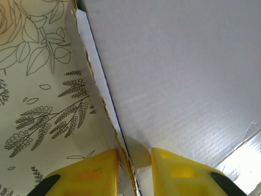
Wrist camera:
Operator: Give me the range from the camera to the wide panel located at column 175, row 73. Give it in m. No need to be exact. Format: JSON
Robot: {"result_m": 0.13}
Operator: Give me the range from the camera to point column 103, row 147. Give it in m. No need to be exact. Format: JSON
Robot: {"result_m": 0.11}
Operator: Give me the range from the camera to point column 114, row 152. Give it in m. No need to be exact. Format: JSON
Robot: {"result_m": 0.09}
